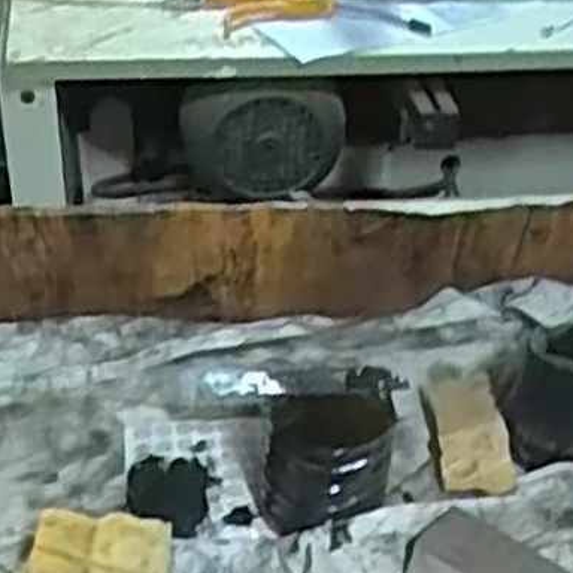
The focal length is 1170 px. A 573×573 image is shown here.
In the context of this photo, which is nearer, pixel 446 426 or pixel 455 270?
pixel 446 426

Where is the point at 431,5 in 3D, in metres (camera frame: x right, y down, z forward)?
(0.131, -0.254, 1.055)

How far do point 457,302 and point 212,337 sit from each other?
0.14 metres

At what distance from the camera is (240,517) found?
0.61 m

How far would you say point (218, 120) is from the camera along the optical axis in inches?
41.43

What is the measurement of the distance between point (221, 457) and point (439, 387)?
0.441ft

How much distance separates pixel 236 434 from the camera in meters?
0.65

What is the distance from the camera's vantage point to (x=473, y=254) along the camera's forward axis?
70.9cm

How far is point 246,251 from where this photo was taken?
68.5 cm

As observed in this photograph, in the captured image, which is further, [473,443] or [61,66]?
[61,66]

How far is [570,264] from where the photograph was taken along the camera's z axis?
28.66 inches

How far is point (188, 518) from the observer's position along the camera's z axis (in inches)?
23.73

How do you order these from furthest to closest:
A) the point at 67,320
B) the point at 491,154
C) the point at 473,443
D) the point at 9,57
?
the point at 491,154
the point at 9,57
the point at 67,320
the point at 473,443

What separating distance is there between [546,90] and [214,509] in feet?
2.89

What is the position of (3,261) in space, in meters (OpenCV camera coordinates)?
(-0.161, -0.014, 0.665)

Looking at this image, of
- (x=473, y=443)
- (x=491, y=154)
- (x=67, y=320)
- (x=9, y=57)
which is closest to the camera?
(x=473, y=443)

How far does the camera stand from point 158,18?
1.01 m

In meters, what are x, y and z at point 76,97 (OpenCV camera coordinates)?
(-0.192, -0.172, 1.073)

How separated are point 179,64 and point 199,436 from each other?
431 mm

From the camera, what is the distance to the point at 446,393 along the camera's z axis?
668 mm

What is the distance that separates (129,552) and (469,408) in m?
0.21

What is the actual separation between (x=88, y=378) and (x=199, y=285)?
0.288 feet
